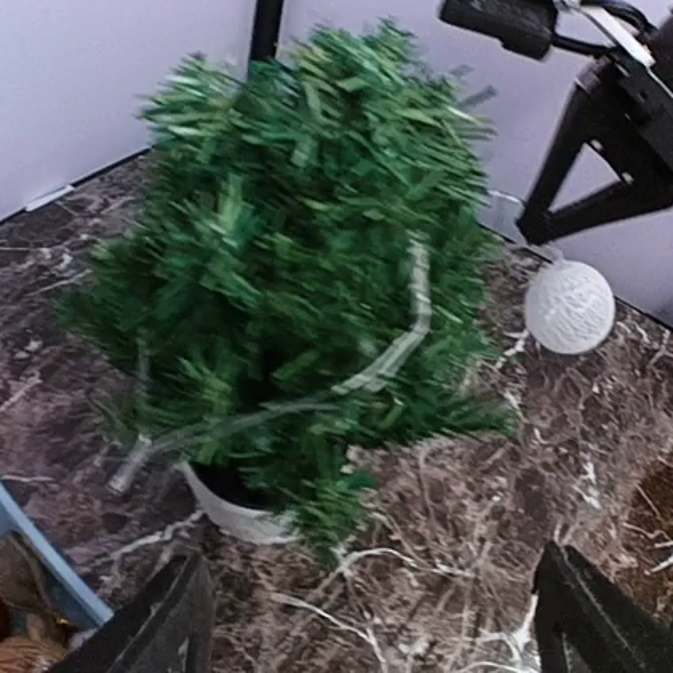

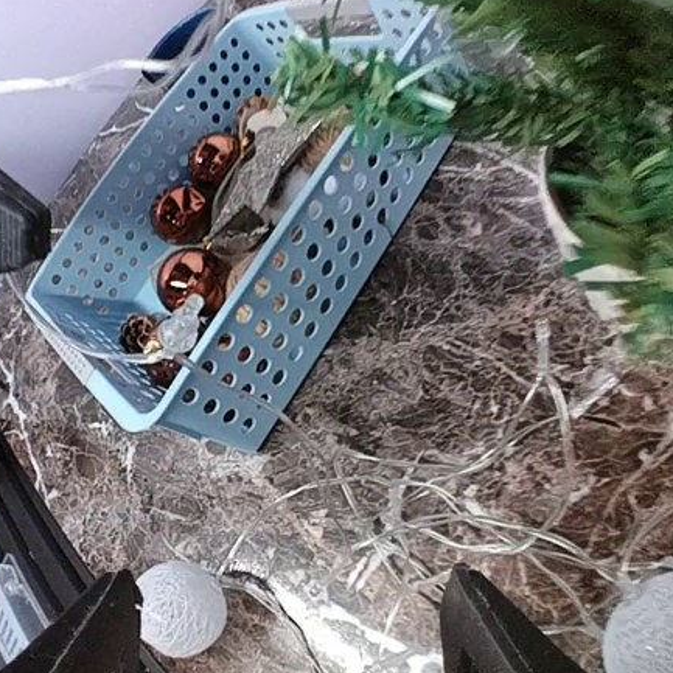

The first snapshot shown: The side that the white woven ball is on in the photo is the right.
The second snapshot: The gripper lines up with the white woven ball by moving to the left.
